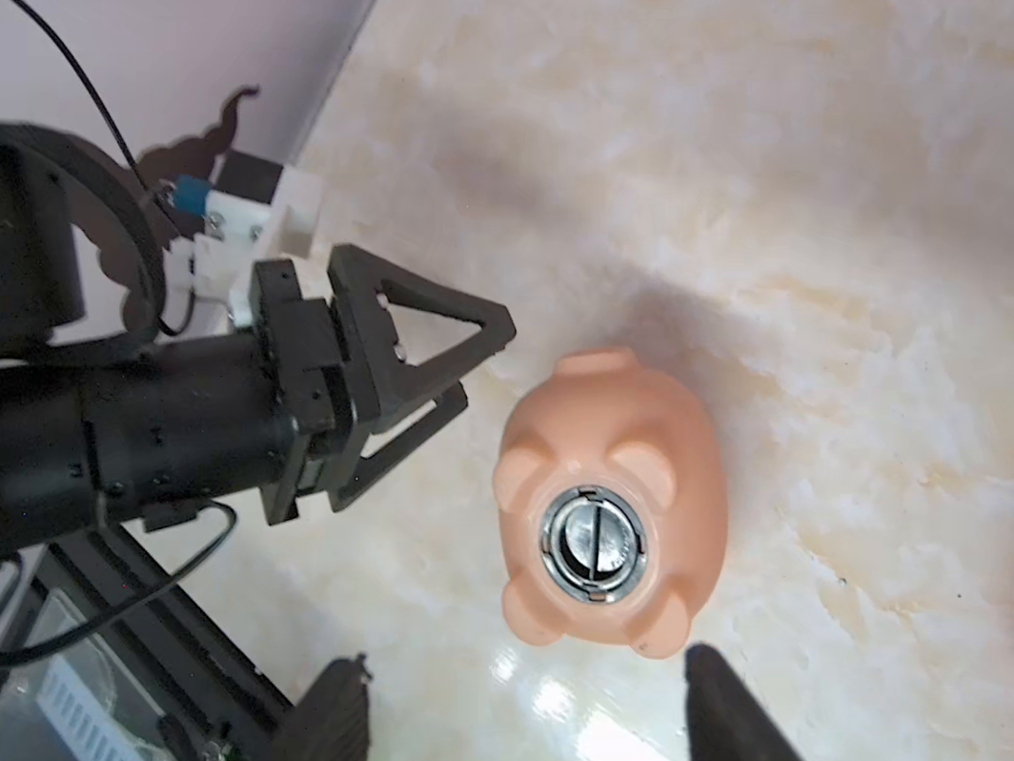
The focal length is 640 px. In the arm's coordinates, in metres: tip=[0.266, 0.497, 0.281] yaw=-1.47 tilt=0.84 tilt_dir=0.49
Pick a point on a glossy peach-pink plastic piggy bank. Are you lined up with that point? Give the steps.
Glossy peach-pink plastic piggy bank: pixel (613, 462)
Where the gripper would land if it went straight down: (698, 598)
Error right in the image ≈ -0.025 m
Error up in the image ≈ 0.048 m
Image right, in the arm's axes = (cos(yaw), sin(yaw)) = (cos(-1.47), sin(-1.47)) = (0.101, -0.995)
Image up, in the arm's axes = (-sin(yaw), cos(yaw)) = (0.995, 0.101)
Move = error right × image right + error up × image up = -0.025 × (0.101, -0.995) + 0.048 × (0.995, 0.101) = (0.045, 0.030) m
New position = tip + move = (0.266, 0.497) + (0.045, 0.030) = (0.311, 0.527) m
Distance to move = √(0.045² + 0.030²) = 0.054 m
Lined up (within 0.02 m)? 0.054 ≥ 0.02, so no
